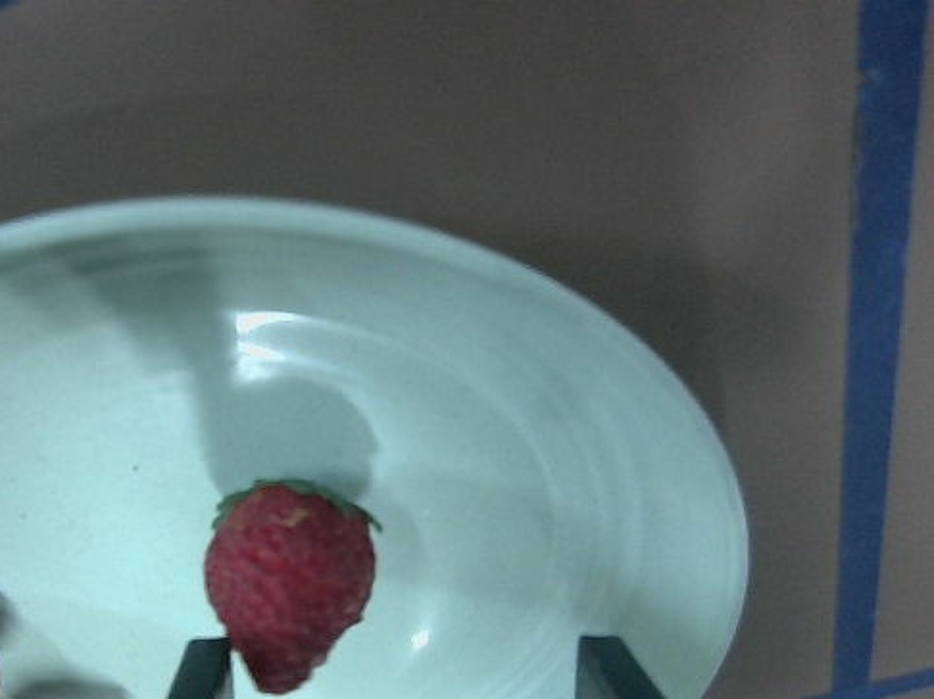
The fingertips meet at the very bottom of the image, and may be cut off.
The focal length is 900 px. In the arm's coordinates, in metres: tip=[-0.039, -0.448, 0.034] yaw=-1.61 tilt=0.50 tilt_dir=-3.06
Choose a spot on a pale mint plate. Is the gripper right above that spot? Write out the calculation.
Pale mint plate: at (8, 427)
Where the gripper would land: (389, 552)
Gap right in the picture ≈ -0.067 m
Gap up in the picture ≈ 0.039 m
Picture right, in the arm's axes = (cos(yaw), sin(yaw)) = (cos(-1.61), sin(-1.61)) = (-0.039, -0.999)
Picture up, in the arm's axes = (-sin(yaw), cos(yaw)) = (0.999, -0.039)
Move = gap right · picture right + gap up · picture up = -0.067 · (-0.039, -0.999) + 0.039 · (0.999, -0.039) = (0.042, 0.065) m
New position = tip + move = (-0.039, -0.448) + (0.042, 0.065) = (0.003, -0.383) m
Length of the move = √(0.042² + 0.065²) = 0.077 m
Lined up (within 0.02 m)? 0.077 ≥ 0.02, so no
